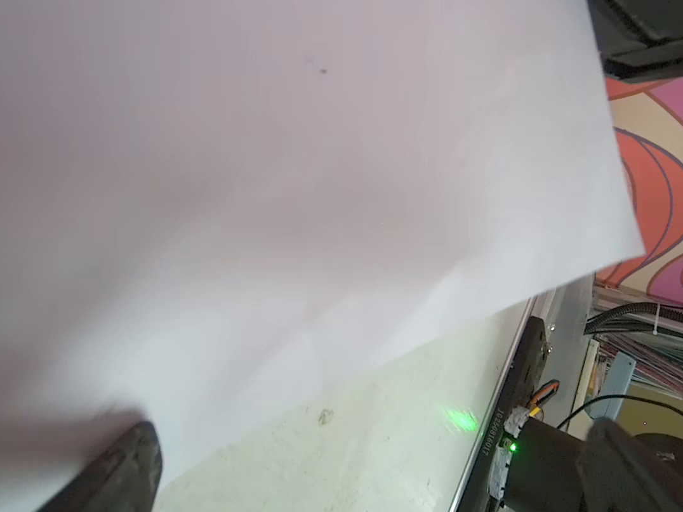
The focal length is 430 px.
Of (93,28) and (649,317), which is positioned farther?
(649,317)

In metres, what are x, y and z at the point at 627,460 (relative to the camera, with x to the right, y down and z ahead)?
(0.053, 0.035, 0.080)

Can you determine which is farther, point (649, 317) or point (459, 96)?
point (649, 317)

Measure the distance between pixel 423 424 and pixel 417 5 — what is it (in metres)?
0.190

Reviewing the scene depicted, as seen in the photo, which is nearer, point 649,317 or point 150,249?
point 150,249

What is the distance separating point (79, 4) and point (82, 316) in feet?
0.171

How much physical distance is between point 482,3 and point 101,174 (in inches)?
3.64

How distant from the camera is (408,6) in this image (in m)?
0.096

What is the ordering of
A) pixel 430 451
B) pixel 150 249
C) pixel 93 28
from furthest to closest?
pixel 430 451 → pixel 150 249 → pixel 93 28

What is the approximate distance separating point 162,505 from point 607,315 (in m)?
0.653

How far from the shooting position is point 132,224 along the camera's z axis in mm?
87

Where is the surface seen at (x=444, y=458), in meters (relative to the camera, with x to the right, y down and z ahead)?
(0.062, 0.110, 0.263)

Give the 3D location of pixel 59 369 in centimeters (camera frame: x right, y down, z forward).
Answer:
(-5.2, 1.9, 8.5)

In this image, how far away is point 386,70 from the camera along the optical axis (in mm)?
99

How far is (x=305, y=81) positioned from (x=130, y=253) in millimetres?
50

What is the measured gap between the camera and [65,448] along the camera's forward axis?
0.299 ft

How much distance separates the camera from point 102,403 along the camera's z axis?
94mm

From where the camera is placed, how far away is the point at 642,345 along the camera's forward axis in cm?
65.7

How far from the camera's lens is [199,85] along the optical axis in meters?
0.085

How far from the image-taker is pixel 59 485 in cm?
9.2

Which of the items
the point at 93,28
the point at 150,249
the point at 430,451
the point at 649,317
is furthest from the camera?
the point at 649,317

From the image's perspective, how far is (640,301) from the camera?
58.7 centimetres

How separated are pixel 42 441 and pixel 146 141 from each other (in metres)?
0.056
